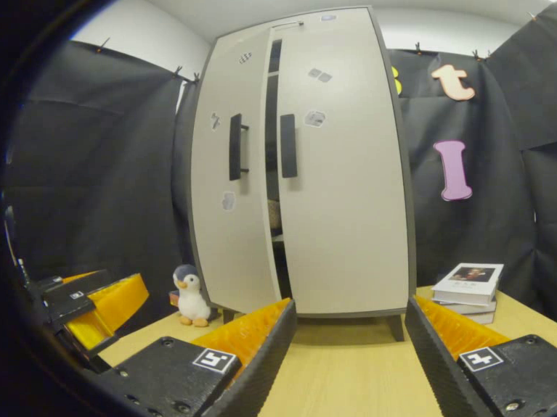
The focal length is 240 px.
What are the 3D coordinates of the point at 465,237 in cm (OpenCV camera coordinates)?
(78.0, 14.8, 75.2)

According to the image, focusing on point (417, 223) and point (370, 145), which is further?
point (417, 223)

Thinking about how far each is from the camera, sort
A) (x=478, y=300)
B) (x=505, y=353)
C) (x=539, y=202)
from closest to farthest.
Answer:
(x=505, y=353) → (x=478, y=300) → (x=539, y=202)

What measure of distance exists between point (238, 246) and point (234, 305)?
17.3cm

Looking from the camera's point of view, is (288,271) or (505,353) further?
(288,271)

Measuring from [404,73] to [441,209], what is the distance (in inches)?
31.19

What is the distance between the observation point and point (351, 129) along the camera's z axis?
413 mm

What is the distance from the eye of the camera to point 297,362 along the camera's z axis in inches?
17.81

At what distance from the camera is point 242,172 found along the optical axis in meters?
0.422

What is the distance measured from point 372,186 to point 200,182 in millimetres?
383

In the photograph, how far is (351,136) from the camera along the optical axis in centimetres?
41.3

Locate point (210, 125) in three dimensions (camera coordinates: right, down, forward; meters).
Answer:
(-0.171, -0.216, 0.505)

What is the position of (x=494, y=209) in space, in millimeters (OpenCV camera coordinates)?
(916, 4, 684)

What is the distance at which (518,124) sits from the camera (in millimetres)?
561

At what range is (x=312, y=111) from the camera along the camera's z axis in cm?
43.6

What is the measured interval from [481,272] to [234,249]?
2.364 ft

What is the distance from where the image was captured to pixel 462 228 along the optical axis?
2.476 feet

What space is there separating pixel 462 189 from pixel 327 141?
0.737 metres

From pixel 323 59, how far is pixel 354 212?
0.407 m

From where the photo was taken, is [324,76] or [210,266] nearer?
[324,76]

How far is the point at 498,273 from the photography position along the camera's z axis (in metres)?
0.431

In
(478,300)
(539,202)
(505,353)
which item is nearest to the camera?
(505,353)

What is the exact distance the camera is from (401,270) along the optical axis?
0.397 meters
